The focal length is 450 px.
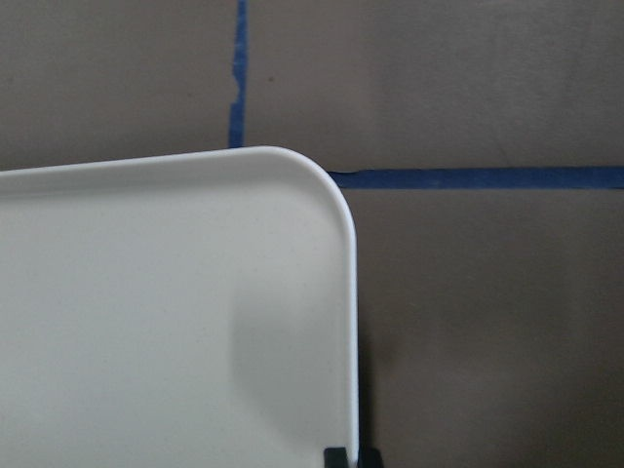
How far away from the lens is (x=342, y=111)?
24.1 centimetres

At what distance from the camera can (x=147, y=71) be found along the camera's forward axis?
0.952ft

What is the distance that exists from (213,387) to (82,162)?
190mm

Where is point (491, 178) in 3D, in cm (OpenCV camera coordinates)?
(8.4, -2.5, 21.1)

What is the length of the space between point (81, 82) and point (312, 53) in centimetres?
17.0

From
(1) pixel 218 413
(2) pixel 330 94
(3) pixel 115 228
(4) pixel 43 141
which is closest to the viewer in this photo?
(1) pixel 218 413

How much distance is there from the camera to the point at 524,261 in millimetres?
203

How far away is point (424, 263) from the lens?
219 millimetres

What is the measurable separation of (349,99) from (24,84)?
0.826 ft

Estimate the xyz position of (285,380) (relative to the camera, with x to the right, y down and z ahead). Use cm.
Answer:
(-1.2, 6.4, 19.3)

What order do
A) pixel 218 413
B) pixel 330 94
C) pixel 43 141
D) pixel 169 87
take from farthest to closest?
pixel 43 141 → pixel 169 87 → pixel 330 94 → pixel 218 413

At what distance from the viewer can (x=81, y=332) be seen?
22.6 cm

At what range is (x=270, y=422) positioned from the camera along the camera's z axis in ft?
0.63

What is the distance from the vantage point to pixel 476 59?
0.22 m

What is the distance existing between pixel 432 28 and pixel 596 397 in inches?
7.33

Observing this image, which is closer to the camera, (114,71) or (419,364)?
(419,364)

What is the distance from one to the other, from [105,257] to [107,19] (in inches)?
7.16

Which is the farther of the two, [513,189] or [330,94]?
[330,94]

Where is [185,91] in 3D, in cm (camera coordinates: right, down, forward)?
(-7.9, -8.7, 27.8)

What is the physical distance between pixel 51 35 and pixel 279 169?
0.816 ft

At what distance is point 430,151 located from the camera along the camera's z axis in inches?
8.79

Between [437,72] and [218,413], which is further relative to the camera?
[437,72]

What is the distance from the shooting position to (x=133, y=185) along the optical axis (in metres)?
0.22
